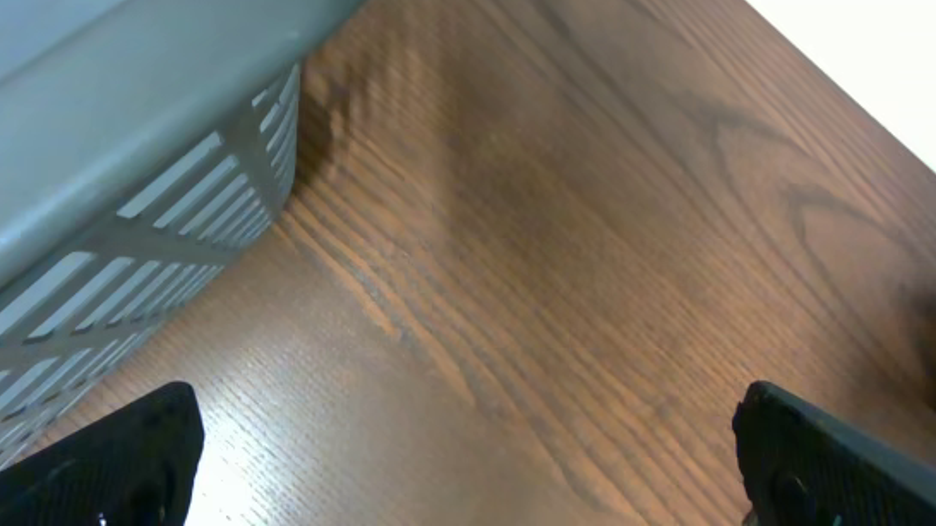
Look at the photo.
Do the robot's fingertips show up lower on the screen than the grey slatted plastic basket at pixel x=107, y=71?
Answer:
yes
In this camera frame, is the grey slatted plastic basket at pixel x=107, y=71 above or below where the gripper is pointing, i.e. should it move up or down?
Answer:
up
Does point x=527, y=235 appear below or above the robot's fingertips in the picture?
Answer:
above
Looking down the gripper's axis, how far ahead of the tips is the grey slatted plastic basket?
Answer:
0.011 m
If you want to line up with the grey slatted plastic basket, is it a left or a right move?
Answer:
left
